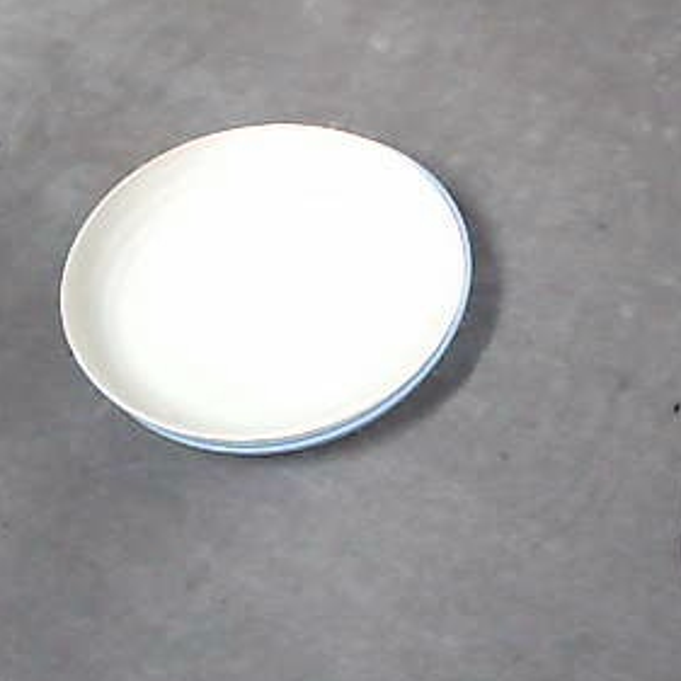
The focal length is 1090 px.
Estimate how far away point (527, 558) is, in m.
0.459
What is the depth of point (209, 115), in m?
0.663
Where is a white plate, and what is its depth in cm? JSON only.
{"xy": [267, 284], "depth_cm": 56.5}
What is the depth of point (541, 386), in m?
0.504
